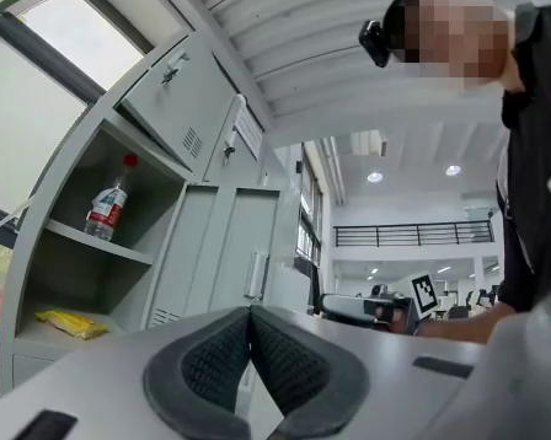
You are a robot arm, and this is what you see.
[INFO] the point at (x=349, y=193) depth beyond the point at (x=246, y=63): 5.29 m
[INFO] distance from camera to the bottle @ (x=107, y=205): 0.31 m
[INFO] the point at (x=228, y=53) depth value: 1.15 m
[INFO] the point at (x=317, y=283) observed depth: 2.60 m
[INFO] the point at (x=331, y=241) or the point at (x=252, y=133) nearer camera: the point at (x=252, y=133)
